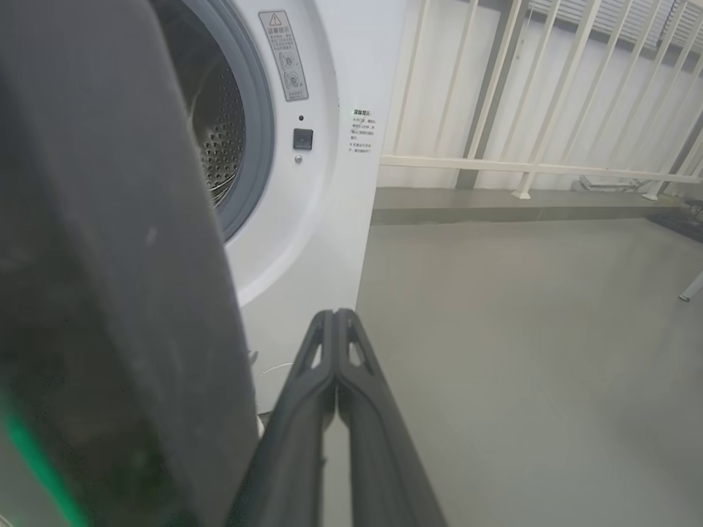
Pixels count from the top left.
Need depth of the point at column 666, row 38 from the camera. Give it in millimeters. 1269
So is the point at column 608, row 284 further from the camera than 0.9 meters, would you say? Yes.
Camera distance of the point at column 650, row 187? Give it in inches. 66
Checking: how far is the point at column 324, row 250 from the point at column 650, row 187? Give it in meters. 1.90
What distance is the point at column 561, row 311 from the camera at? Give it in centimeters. 103
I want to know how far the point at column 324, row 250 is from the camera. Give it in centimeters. 47
